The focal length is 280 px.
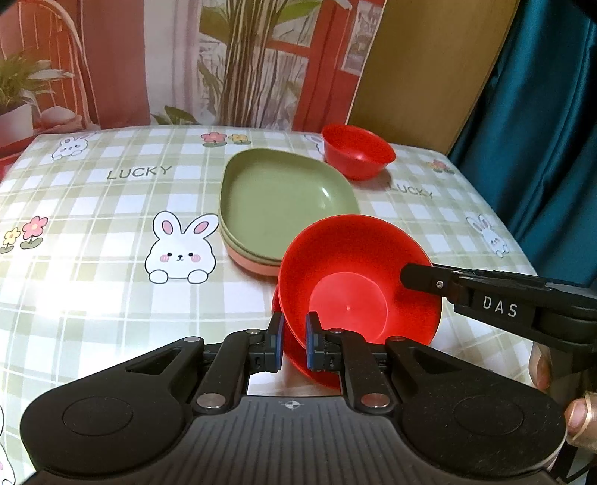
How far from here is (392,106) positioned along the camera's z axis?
1.555 ft

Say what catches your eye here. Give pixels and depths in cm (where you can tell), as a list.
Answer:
- green checked cloth (111, 223): 24.9 cm
- red bowl (358, 283): 20.7 cm
- teal curtain (540, 111)

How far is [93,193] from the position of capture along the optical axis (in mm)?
270

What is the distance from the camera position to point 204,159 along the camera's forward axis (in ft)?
1.14

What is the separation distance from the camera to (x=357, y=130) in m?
0.40

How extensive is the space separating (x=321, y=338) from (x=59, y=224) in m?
0.31

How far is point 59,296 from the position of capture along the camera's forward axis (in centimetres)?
18.5

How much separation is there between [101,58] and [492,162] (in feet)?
2.58

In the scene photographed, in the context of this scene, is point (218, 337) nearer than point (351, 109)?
Yes

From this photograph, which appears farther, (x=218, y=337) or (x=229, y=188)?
(x=229, y=188)

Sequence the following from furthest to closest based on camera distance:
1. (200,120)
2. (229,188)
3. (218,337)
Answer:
(200,120)
(229,188)
(218,337)

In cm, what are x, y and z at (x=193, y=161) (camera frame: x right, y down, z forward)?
(-13.1, -11.7, 34.1)

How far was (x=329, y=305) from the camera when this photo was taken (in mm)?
197

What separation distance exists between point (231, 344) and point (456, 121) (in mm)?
650

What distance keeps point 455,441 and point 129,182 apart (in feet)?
1.20

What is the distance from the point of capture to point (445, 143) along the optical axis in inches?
21.49

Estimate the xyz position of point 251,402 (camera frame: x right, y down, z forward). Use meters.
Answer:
(-0.010, 0.037, 0.059)

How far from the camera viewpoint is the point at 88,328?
178mm
